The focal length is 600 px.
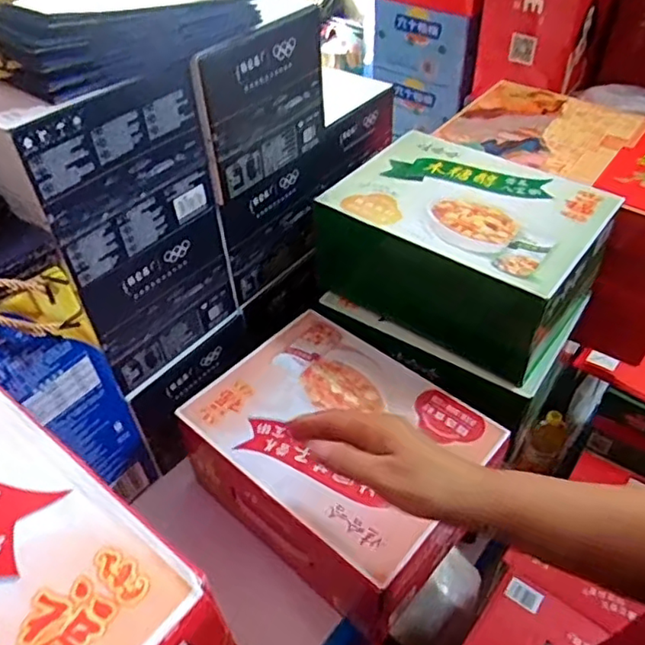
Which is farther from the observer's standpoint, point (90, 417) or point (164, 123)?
point (90, 417)

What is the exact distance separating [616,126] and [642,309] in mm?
284

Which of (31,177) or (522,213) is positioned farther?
(522,213)

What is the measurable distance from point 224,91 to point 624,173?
19.87 inches

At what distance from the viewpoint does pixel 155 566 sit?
0.787 ft

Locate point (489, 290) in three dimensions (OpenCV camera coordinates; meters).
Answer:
(0.159, -0.031, 0.565)

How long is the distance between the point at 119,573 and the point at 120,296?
1.148 feet

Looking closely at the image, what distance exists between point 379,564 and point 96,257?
1.144 feet

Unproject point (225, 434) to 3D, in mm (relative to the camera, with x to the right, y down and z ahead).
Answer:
(-96, 111, 590)

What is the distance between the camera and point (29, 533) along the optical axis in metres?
0.254

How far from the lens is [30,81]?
440 millimetres

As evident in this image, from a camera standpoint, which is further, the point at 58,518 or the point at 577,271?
the point at 577,271

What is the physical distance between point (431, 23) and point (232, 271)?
76.0cm

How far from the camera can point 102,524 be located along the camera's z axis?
254mm

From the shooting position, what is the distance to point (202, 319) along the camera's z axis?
2.136 feet

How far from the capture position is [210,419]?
60.3cm

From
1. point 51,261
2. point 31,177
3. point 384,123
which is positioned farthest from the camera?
point 384,123

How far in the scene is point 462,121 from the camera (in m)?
0.839

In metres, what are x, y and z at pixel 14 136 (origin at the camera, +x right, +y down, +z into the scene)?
(-0.211, -0.127, 0.413)

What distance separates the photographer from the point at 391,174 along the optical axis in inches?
26.96

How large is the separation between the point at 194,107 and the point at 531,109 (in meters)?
0.573

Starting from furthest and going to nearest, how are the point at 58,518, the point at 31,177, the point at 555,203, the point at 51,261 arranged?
the point at 555,203, the point at 51,261, the point at 31,177, the point at 58,518

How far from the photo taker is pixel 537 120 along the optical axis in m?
0.861
